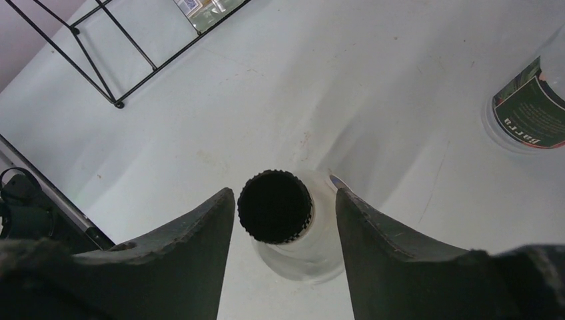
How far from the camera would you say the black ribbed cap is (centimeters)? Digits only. 11.1
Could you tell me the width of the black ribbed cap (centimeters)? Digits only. 2.9
